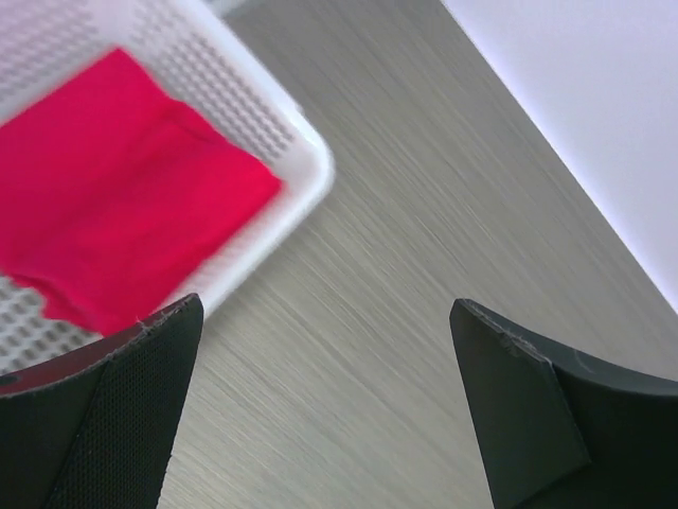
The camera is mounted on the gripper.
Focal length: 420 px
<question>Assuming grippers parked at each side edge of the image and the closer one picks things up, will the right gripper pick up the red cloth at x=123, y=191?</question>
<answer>No.</answer>
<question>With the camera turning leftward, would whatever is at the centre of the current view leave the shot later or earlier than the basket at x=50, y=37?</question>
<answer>Earlier.</answer>
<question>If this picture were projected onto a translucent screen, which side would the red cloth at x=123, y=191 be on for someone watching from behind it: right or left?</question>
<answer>Right.</answer>
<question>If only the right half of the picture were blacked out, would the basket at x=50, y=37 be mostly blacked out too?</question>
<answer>No.</answer>
